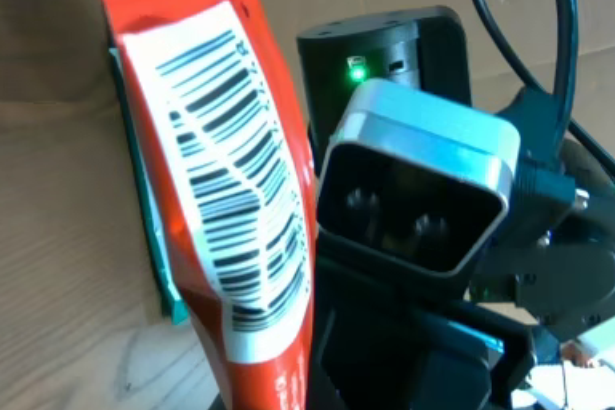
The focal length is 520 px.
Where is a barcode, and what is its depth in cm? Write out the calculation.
Position in the image: (194, 58)
Edge pixels: (181, 20), (289, 342)
Span in the image = √((289 − 181)² + (342 − 20)²) = 340 px
Physical span ≈ 3.7 cm
Depth = focal length × physical span ÷ span in the image = 520 × 3.7 ÷ 340 = 5.7 cm
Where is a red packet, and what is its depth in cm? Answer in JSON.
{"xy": [212, 93], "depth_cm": 5.3}
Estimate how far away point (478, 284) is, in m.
0.203
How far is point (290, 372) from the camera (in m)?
0.063
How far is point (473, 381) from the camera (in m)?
0.140
